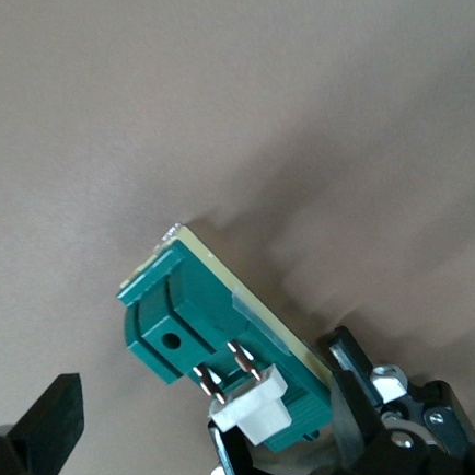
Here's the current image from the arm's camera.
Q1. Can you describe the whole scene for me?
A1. A green plastic component with a cream-coloured edge, copper-coloured metal pins and a white plastic piece sits in front of a plain grey-beige surface. Black gripper parts with metal screws reach in from the bottom corners. Soft shadows fall across the surface to the upper right of the component.

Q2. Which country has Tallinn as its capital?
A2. Estonia

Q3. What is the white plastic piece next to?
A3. The copper-coloured metal pins

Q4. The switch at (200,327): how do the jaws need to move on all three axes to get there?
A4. left 0.004 m / up 0.014 m / forward 0.018 m

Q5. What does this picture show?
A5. It shows a green plastic component with metal pins and a white piece, close to a black gripper on a plain grey-beige background.

